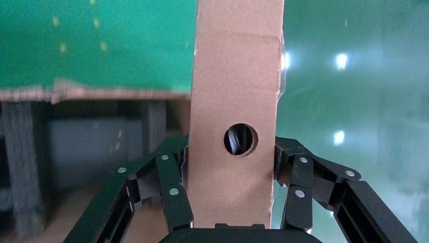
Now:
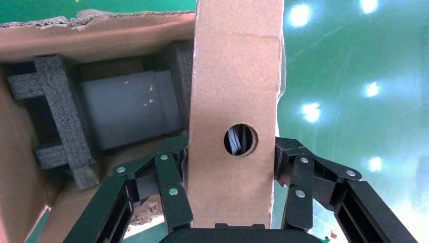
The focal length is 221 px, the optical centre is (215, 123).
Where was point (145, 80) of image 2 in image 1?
[116, 126]
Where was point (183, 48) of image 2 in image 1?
[156, 107]
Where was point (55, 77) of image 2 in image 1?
[20, 122]
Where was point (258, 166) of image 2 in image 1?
moved
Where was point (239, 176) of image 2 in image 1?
moved
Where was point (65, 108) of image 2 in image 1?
[24, 152]
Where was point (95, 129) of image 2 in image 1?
[53, 169]
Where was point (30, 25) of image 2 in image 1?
[4, 93]
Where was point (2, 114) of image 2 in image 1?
out of view
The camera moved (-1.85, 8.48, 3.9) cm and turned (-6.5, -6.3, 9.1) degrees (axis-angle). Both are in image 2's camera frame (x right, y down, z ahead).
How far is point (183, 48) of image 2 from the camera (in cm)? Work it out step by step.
Match in image 1: (156, 107)
Lens distortion: small
With the camera's turn undone = (156, 107) rotated by (6.5, 6.3, -9.1) degrees = (177, 90)
Shift in y = 90 − 48 = 42 px
Pixels from centre = 90 − 123 = -33 px
Depth = (focal length × move down − pixels from centre × move ahead) ÷ shift = (221 × 8.48 − (-33) × 3.9) ÷ 42 = (1874.08 − (-128.7)) ÷ 42 = 2002.78 ÷ 42 = 47.7 cm
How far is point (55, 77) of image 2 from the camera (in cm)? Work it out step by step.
Match in image 1: (20, 122)
Lens distortion: small
With the camera's turn undone = (20, 122) rotated by (6.5, 6.3, -9.1) degrees = (60, 125)
Shift in y = 125 − 77 = 48 px
Pixels from centre = 125 − 123 = 2 px
Depth = (focal length × move down − pixels from centre × move ahead) ÷ shift = (221 × 8.48 − 2 × 3.9) ÷ 48 = (1874.08 − 7.8) ÷ 48 = 1866.28 ÷ 48 = 38.9 cm
